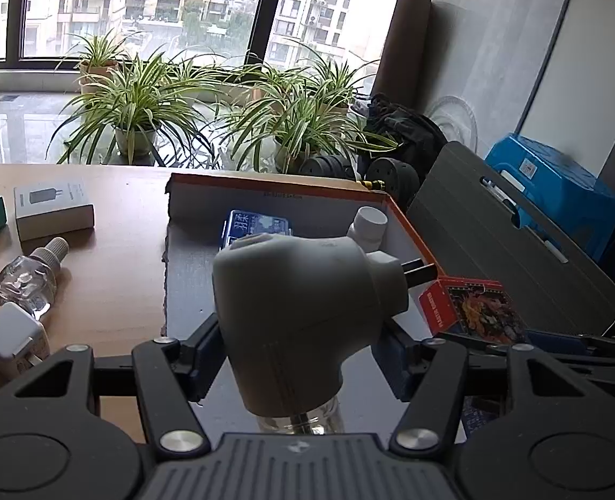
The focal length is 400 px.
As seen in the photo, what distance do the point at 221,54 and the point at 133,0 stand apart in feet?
1.663

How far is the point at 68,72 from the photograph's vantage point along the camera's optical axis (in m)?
1.429

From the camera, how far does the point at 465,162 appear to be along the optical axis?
84.6cm

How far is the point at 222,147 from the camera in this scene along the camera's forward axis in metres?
1.158

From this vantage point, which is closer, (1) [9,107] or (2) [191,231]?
(2) [191,231]

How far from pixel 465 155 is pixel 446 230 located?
178mm

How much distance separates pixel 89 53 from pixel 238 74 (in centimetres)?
69.9

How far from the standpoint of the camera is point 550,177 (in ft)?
2.245

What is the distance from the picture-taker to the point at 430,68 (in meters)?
1.607

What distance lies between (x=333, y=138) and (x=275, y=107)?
0.682 ft

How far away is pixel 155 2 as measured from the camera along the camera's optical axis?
1441 millimetres

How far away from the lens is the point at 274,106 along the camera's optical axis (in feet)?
3.761

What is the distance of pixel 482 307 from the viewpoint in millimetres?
200

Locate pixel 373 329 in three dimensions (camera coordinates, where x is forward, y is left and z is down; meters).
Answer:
(0.124, -0.021, 0.025)

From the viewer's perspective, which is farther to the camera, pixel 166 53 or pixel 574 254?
pixel 166 53

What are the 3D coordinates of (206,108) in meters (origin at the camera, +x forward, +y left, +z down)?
(1.439, 0.389, -0.542)

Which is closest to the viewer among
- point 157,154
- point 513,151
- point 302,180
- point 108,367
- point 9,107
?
point 108,367

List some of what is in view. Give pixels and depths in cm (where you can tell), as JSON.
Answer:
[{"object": "white charger cube", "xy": [12, 341], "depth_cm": 19.1}, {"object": "orange-rimmed tray", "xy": [281, 189], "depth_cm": 38.1}, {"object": "white box", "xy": [54, 207], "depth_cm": 30.1}, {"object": "clear refill bottle", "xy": [27, 282]}]
